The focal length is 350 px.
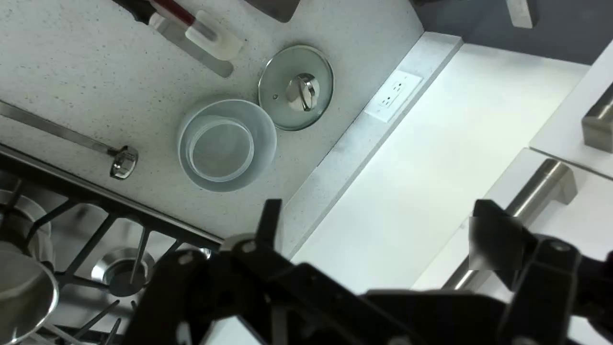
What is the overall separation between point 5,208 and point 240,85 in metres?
0.404

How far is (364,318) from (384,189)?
66.2 centimetres

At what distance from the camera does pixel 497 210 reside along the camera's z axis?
0.141 meters

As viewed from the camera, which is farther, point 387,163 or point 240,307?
point 387,163

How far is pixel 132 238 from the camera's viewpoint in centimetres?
69.5

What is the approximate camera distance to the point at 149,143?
24.01 inches

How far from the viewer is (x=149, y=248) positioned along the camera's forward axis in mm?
694

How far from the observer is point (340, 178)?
2.595 feet

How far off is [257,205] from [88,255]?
1.099 feet

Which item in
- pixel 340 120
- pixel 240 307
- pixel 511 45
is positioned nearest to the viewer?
pixel 240 307

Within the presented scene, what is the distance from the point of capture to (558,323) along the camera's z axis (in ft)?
0.247

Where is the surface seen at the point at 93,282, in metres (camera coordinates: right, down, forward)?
(-0.379, 0.191, 0.615)

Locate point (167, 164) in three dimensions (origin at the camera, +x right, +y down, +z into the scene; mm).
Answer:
(-259, -18, 644)

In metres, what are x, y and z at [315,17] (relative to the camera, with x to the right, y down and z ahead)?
(0.012, -0.300, 0.672)

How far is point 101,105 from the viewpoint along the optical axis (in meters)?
0.547

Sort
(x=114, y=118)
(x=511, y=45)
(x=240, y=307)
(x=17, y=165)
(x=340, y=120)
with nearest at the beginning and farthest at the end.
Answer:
1. (x=240, y=307)
2. (x=17, y=165)
3. (x=114, y=118)
4. (x=511, y=45)
5. (x=340, y=120)

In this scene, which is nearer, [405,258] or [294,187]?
[405,258]

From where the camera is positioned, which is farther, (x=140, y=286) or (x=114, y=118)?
(x=140, y=286)

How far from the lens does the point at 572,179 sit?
0.209m

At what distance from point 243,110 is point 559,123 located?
1.550ft

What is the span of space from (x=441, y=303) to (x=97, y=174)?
2.061ft

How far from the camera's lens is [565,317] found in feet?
0.257

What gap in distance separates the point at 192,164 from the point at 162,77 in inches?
5.90
